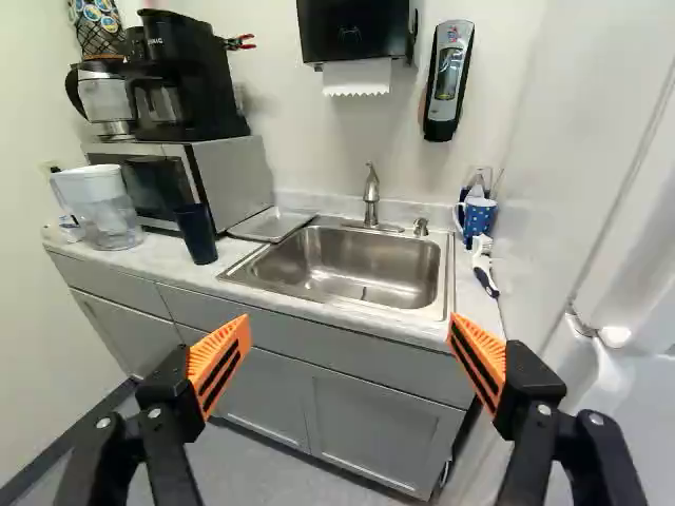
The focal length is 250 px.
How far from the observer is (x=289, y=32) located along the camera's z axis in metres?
0.859

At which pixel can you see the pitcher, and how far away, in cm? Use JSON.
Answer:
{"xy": [98, 209], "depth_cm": 75.9}

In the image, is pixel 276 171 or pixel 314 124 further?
pixel 276 171

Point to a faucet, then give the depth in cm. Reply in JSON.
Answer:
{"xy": [370, 195], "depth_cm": 91.9}

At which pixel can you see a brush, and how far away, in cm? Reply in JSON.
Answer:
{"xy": [483, 266], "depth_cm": 70.2}

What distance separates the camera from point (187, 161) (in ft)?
2.410

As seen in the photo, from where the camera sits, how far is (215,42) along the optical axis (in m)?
0.780

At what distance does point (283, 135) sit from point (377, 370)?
972 millimetres

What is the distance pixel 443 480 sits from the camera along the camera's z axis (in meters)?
0.797

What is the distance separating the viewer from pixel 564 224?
1.124 ft

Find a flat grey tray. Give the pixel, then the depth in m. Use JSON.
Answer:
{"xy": [273, 224], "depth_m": 1.023}

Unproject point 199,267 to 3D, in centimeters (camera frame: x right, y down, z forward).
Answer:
(-43.7, 0.6, 74.6)

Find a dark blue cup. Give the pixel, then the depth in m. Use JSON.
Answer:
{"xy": [197, 235], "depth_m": 0.705}

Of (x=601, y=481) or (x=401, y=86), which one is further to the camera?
(x=401, y=86)

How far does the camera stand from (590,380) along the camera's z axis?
0.258 meters

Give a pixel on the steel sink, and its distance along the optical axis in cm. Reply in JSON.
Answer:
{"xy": [443, 277], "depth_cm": 67.9}

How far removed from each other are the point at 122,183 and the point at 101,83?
1.062 ft

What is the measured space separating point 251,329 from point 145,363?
0.816 m

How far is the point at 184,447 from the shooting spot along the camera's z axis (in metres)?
0.092

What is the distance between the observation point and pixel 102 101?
783 mm

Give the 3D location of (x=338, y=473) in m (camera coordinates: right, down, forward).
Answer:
(-0.033, 0.809, 0.968)

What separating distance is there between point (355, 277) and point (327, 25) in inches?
30.90

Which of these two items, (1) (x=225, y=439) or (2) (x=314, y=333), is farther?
(1) (x=225, y=439)
